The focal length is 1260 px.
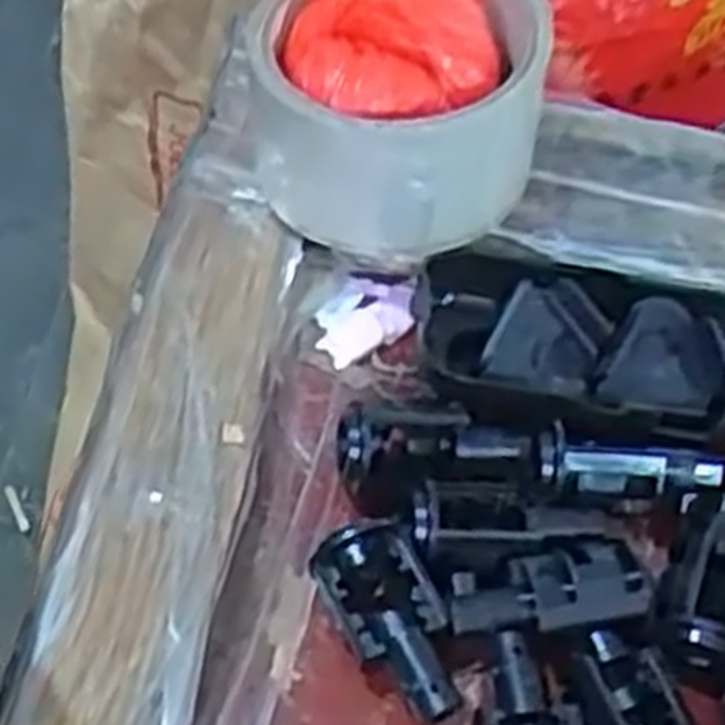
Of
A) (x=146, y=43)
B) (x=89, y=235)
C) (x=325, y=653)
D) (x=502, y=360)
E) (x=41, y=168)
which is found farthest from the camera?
(x=41, y=168)

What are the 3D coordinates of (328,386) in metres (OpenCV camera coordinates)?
(-0.011, 0.007, 0.384)

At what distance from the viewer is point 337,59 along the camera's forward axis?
0.374 metres

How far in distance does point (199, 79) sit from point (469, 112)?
54.2cm

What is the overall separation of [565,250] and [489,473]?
8.2 cm

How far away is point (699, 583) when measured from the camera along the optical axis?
34.9 centimetres

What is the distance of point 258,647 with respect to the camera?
1.067 ft

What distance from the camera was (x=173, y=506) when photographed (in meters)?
0.328

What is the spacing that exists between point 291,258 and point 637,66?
41.3 cm

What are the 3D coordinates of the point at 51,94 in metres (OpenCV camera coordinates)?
(-0.382, -0.328, 1.547)

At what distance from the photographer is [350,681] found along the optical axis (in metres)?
0.326

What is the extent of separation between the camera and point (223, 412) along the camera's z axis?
0.351m

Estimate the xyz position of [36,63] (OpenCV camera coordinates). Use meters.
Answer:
(-0.401, -0.367, 1.551)

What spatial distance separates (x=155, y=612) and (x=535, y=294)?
0.155m

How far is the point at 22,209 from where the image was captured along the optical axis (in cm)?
140.4

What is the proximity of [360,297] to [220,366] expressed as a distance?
59 mm

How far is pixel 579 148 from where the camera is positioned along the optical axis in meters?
0.424

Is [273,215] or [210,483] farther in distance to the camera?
[273,215]

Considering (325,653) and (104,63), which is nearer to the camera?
(325,653)

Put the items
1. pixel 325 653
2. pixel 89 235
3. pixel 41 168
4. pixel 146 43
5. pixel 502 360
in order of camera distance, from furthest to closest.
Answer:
pixel 41 168, pixel 89 235, pixel 146 43, pixel 502 360, pixel 325 653

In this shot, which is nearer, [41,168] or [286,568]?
[286,568]

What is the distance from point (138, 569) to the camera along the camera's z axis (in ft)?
1.050

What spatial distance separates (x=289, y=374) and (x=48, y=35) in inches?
51.53
